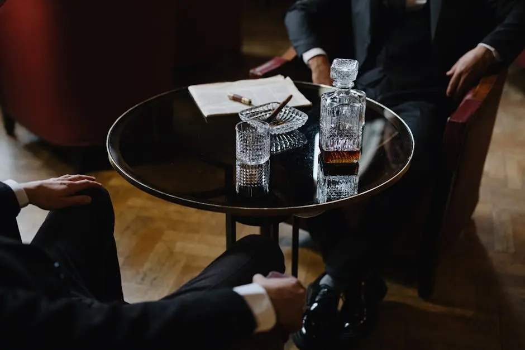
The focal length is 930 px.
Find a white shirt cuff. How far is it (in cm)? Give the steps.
Pixel: (258, 306)
Endpoints: (246, 284), (271, 328)
Apparent size = √((271 - 246)² + (328 - 284)²) = 51 px
True size ≈ 8.6 cm
Depth = focal length × true size / apparent size = 930 × 8.6 / 51 = 156.8 cm
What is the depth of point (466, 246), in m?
2.668
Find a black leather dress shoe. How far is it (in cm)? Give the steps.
Pixel: (360, 309)
Endpoints: (342, 344), (378, 276)
Apparent size = √((378 - 342)² + (344 - 276)²) = 77 px
True size ≈ 19.0 cm
Depth = focal length × true size / apparent size = 930 × 19.0 / 77 = 229.5 cm
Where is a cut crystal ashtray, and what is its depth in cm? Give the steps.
Pixel: (280, 120)
Endpoints: (239, 112), (306, 121)
Apparent size = √((306 - 239)² + (121 - 112)²) = 68 px
True size ≈ 15.7 cm
Depth = focal length × true size / apparent size = 930 × 15.7 / 68 = 214.7 cm
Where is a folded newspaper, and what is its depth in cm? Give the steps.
Pixel: (248, 90)
Endpoints: (193, 99), (298, 90)
Apparent size = √((298 - 193)² + (99 - 90)²) = 105 px
True size ≈ 26.2 cm
Depth = focal length × true size / apparent size = 930 × 26.2 / 105 = 232.1 cm
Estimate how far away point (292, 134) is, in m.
2.110
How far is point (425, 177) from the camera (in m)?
2.276
